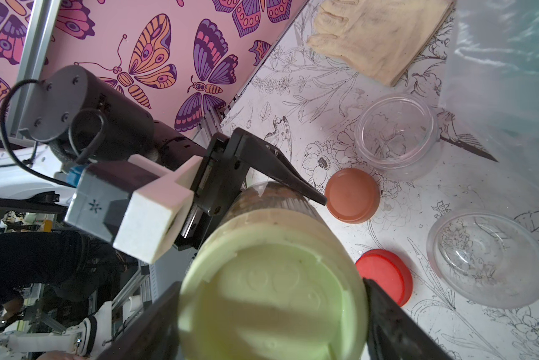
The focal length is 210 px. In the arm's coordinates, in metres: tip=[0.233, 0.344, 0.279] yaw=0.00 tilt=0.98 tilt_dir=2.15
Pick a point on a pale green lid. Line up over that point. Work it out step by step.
Pale green lid: at (269, 298)
Where the gripper would land: (273, 294)
Error right in the image ≈ 0.007 m
Error up in the image ≈ 0.001 m
Image right, in the arm's axes = (cos(yaw), sin(yaw)) = (cos(0.00), sin(0.00)) = (1.000, 0.000)
Image up, in the arm's axes = (-sin(yaw), cos(yaw)) = (0.000, 1.000)
Move = error right × image right + error up × image up = 0.007 × (1.000, 0.000) + 0.001 × (0.000, 1.000) = (0.007, 0.001) m
New position = tip + move = (0.233, 0.344) + (0.007, 0.001) = (0.240, 0.345) m
Length of the move = √(0.007² + 0.001²) = 0.007 m
Lined up before moving (within 0.02 m)? 0.007 < 0.02, so yes
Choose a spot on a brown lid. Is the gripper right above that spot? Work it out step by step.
Brown lid: at (352, 195)
Where the gripper would land: (273, 294)
Error right in the image ≈ -0.042 m, ignoring height (the point only appears right of the landing spot because of the viewpoint)
Error up in the image ≈ 0.090 m
Image right, in the arm's axes = (cos(yaw), sin(yaw)) = (cos(0.00), sin(0.00)) = (1.000, 0.000)
Image up, in the arm's axes = (-sin(yaw), cos(yaw)) = (0.000, 1.000)
Move = error right × image right + error up × image up = -0.042 × (1.000, 0.000) + 0.090 × (0.000, 1.000) = (-0.042, 0.090) m
New position = tip + move = (0.233, 0.344) + (-0.042, 0.090) = (0.191, 0.434) m
Length of the move = √((-0.042)² + 0.090²) = 0.099 m
Lined up (within 0.02 m)? 0.099 ≥ 0.02, so no
